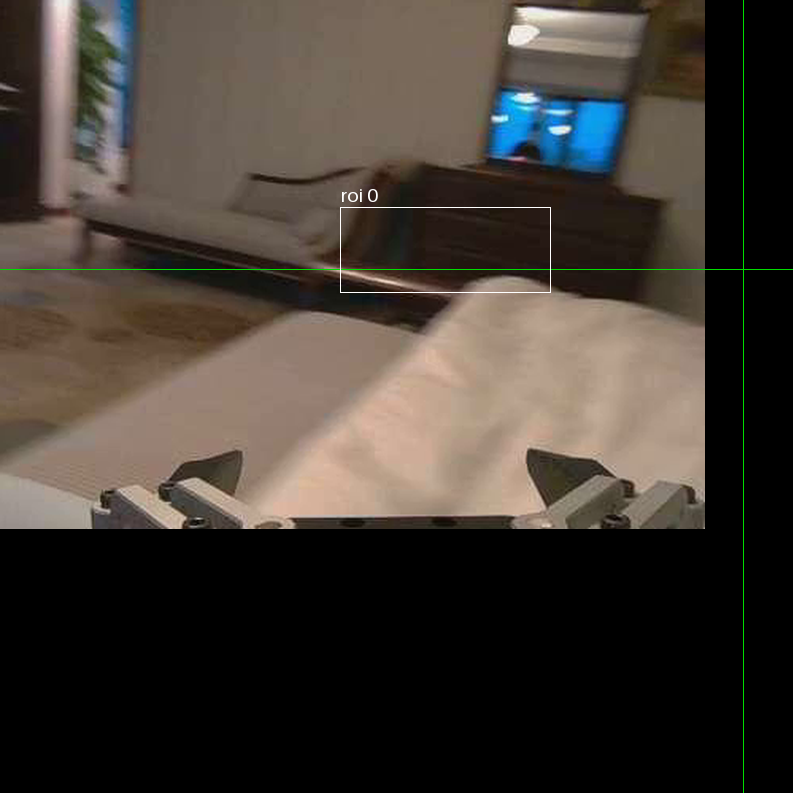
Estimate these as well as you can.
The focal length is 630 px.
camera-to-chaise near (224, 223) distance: 3.29 m
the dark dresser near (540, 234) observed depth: 2.99 m
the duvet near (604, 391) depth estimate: 0.88 m
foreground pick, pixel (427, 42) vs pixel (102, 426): pixel (102, 426)
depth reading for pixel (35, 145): 4.31 m
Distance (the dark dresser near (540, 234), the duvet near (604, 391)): 2.20 m
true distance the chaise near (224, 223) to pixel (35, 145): 1.89 m
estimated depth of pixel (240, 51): 3.81 m
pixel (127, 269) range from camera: 3.55 m
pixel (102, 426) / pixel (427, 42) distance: 3.03 m
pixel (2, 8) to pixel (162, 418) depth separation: 2.95 m
